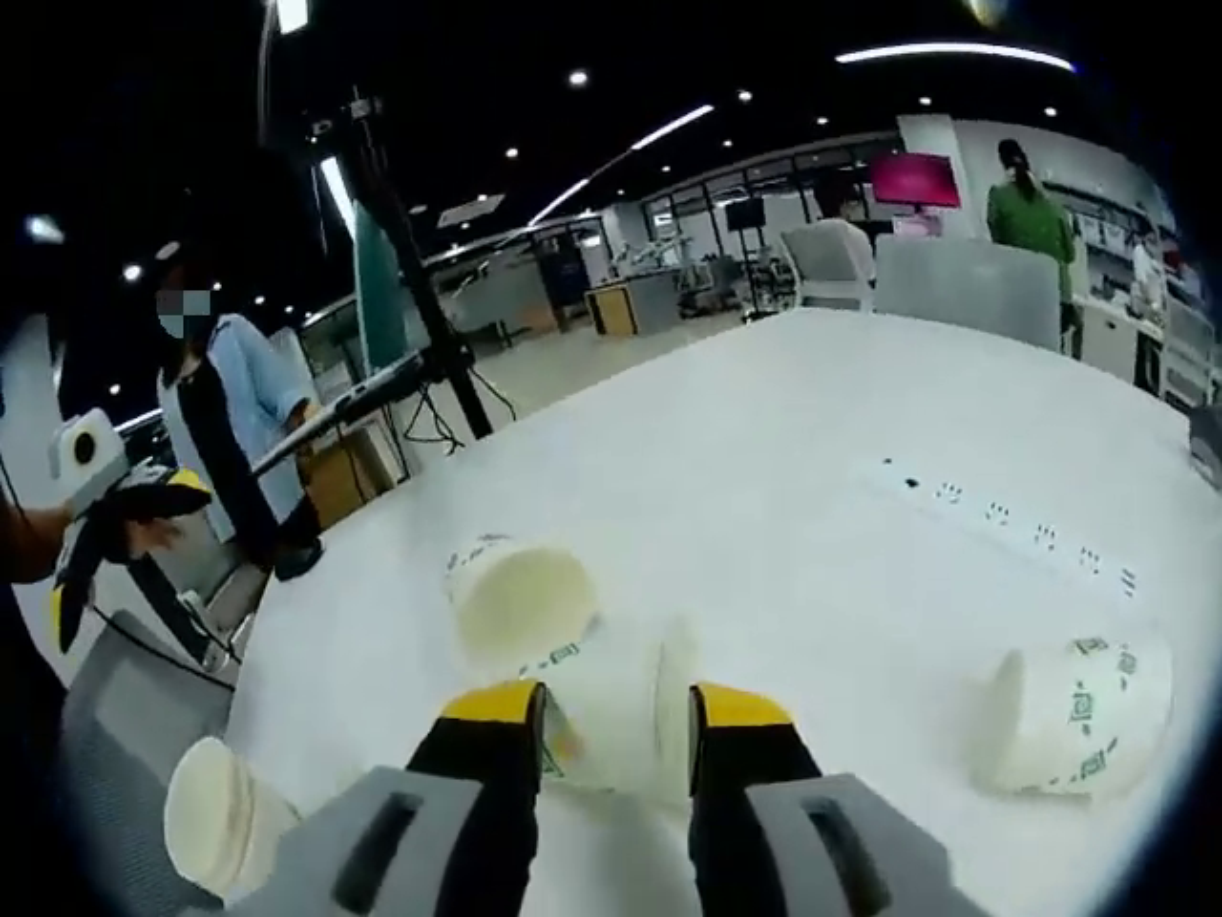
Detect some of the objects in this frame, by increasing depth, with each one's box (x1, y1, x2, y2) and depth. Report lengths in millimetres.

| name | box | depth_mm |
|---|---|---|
| gray office chair | [781, 220, 874, 311] | 1491 |
| wooden cabinet | [304, 430, 391, 529] | 1579 |
| computer monitor | [726, 197, 766, 231] | 3352 |

